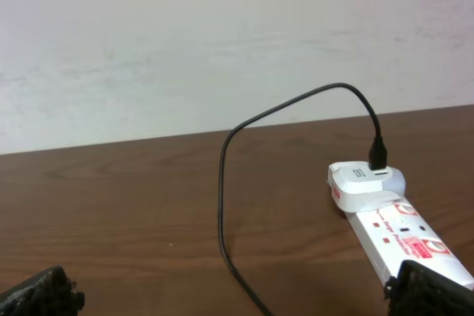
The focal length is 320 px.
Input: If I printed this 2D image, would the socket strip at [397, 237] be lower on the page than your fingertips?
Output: No.
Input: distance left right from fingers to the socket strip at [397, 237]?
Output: Right: 16 cm.
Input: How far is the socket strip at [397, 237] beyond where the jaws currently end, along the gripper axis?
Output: 18 cm.
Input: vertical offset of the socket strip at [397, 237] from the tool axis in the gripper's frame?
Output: Down: 10 cm.
